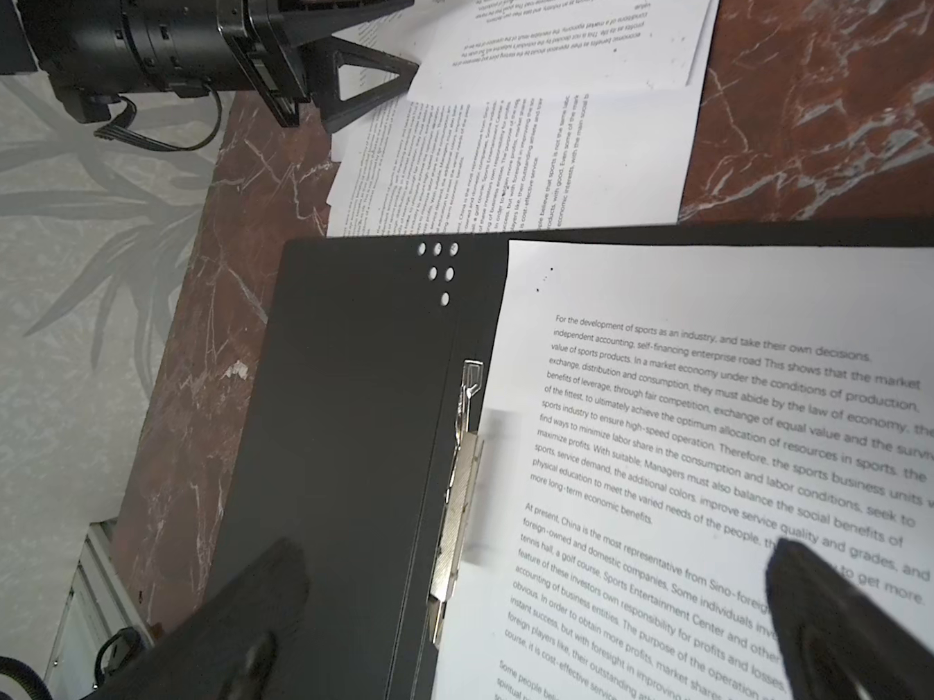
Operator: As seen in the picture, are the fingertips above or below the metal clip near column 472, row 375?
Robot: The fingertips appear below the metal clip near column 472, row 375 in the picture.
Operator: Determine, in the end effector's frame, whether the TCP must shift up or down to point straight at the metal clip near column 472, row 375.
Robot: Go down.
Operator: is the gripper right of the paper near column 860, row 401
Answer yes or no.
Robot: no
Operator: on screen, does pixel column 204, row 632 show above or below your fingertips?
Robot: In the photo, pixel column 204, row 632 is below the fingertips.
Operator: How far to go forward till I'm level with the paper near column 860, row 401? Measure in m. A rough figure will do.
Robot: Approximately 0.06 m.
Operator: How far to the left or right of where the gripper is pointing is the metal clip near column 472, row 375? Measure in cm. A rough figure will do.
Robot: 3 cm to the left, more or less.
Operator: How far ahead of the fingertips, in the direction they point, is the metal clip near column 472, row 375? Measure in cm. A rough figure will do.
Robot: Roughly 15 cm.
